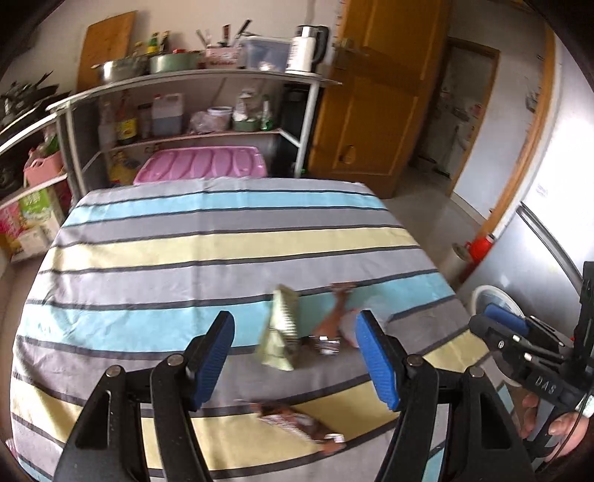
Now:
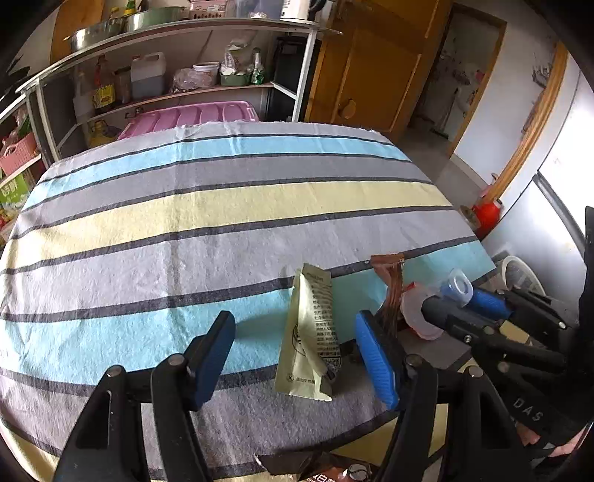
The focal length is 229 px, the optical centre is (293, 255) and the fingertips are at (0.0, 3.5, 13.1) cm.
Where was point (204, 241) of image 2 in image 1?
[217, 268]
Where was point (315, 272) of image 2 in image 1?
[288, 291]
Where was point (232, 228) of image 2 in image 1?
[236, 261]
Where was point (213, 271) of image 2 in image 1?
[223, 287]
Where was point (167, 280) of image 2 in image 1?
[193, 290]
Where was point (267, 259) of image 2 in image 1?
[258, 282]
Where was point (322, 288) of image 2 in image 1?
[290, 301]
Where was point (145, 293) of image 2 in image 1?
[177, 297]
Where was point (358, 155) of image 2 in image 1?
[338, 207]
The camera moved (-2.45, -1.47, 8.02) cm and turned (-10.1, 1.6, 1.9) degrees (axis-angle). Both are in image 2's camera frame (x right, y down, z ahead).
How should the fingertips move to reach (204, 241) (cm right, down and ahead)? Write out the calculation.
Match in image 1: (217, 268)
Lens distortion: too large to triangulate
Depth by eye: about 15.3 cm
Right of the camera: about -6.3 cm
Down from the camera: about -1.0 cm
Offset = (right, down, depth) - fingertips = (-6.3, -1.0, 15.3) - (0.0, 3.5, 13.1) = (-6.3, -4.5, 2.2) cm
Between the fingers? no
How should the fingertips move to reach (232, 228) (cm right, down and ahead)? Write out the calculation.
Match in image 1: (236, 261)
Lens distortion: small
Without the rotation = (236, 261) rotated by (10.1, -1.6, -1.9) degrees = (228, 222)
Parallax in y = 222 - 228 = -6 px, too small to triangulate
Depth by eye: about 16.4 cm
Right of the camera = (x - centre x) * depth / focal length = (232 - 293) * 16.4 / 229 = -4.4 cm
Down from the camera = (y - centre y) * depth / focal length = (228 - 255) * 16.4 / 229 = -1.9 cm
Offset = (right, down, depth) - fingertips = (-4.4, -1.9, 16.4) - (0.0, 3.5, 13.1) = (-4.4, -5.4, 3.3) cm
Between the fingers? no
